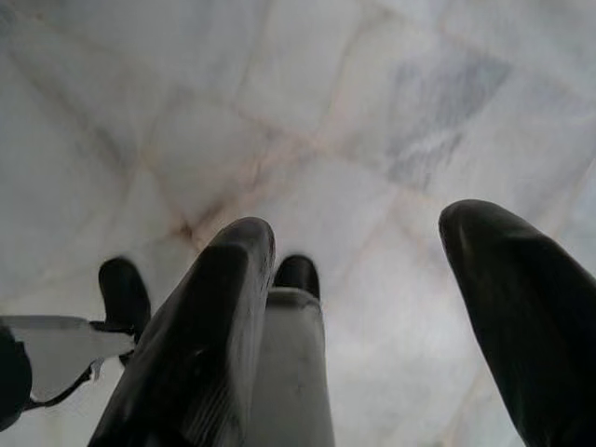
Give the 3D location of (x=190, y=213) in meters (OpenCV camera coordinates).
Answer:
(-0.182, -0.008, 0.626)

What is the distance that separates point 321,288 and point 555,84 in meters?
0.499

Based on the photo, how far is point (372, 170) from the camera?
0.613 metres

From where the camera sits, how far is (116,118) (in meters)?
0.629

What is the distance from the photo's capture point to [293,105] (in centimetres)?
61.5

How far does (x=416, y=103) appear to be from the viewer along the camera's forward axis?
1.991 ft

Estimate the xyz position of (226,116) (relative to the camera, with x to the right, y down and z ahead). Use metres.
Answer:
(-0.120, -0.168, 0.621)

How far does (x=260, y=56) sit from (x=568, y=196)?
0.555 meters

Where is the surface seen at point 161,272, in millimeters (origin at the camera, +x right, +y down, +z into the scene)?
(-232, 91, 630)

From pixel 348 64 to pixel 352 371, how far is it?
0.505m

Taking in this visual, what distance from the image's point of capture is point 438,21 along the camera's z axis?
0.603 meters

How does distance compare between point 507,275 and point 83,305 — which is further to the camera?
point 83,305

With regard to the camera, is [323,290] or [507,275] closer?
[507,275]

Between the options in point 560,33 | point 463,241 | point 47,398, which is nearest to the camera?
point 463,241

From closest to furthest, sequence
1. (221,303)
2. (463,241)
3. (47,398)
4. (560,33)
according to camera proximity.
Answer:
(221,303) → (463,241) → (47,398) → (560,33)

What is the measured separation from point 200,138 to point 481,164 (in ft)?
1.521

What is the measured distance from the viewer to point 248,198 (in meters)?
0.622

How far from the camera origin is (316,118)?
2.014 feet

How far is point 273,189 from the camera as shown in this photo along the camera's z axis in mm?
620

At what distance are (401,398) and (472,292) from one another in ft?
2.064

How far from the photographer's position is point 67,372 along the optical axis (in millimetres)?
387

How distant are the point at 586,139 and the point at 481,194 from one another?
0.613 feet

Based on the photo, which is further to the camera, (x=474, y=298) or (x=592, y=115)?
(x=592, y=115)
